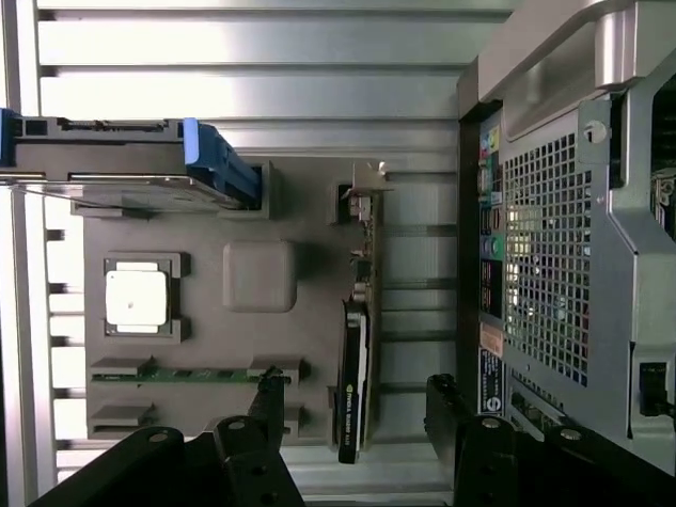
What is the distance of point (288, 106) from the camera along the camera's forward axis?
31.0cm

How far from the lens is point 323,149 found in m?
0.312

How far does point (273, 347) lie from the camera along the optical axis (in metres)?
0.309

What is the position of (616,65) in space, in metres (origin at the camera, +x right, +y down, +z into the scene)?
(0.102, -0.069, 0.153)

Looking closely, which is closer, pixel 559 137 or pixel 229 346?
pixel 559 137

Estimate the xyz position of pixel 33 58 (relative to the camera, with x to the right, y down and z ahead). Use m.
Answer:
(-0.224, -0.144, 0.307)

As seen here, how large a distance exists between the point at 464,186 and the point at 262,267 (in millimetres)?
184

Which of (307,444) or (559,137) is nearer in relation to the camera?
(559,137)

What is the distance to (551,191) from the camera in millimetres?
204

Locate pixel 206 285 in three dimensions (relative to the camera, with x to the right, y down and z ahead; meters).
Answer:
(-0.096, 0.023, 0.306)

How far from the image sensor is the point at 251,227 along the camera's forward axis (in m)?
0.306

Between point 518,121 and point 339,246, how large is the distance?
0.142 metres

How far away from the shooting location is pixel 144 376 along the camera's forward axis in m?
0.287

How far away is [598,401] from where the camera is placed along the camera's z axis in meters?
0.167

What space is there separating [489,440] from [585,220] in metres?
0.123

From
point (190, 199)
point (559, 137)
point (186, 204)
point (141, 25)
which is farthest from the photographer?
point (141, 25)

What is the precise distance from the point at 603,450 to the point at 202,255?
0.270 meters

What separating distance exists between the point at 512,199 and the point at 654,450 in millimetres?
144

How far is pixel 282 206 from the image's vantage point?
0.307 meters

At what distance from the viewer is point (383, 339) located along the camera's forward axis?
317 mm

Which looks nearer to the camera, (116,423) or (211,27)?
(116,423)

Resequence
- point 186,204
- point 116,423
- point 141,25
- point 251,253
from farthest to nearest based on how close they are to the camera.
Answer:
1. point 141,25
2. point 116,423
3. point 186,204
4. point 251,253

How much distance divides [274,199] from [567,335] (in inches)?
7.54
